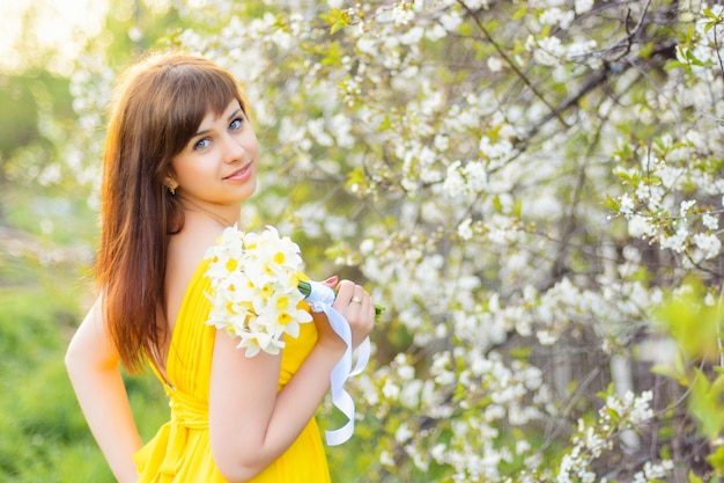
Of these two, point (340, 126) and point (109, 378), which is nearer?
point (109, 378)

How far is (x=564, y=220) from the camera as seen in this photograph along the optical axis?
321cm

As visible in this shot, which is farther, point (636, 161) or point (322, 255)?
point (322, 255)

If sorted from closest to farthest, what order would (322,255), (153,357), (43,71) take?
(153,357) → (322,255) → (43,71)

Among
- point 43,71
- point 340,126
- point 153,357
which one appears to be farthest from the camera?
point 43,71

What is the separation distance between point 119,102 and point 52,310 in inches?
197

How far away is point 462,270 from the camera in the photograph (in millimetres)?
3934

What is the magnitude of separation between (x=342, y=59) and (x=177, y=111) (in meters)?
1.02

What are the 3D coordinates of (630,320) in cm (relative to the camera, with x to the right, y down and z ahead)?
(85, 25, 265)

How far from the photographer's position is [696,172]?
7.27 ft

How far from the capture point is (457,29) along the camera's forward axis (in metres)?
2.60

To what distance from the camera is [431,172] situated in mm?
2545

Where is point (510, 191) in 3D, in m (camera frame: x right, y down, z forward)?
(0.59, -0.20, 3.31)

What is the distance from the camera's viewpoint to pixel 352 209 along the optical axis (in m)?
4.58

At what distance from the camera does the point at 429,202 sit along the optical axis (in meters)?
3.69

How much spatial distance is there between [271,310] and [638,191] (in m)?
0.99

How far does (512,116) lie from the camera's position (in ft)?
10.4

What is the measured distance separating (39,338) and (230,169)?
15.8 feet

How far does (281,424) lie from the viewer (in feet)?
4.87

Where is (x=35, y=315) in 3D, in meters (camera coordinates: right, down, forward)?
(-2.36, 0.54, 6.08)

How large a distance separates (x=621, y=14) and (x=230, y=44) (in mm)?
1289

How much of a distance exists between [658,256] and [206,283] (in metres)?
2.08
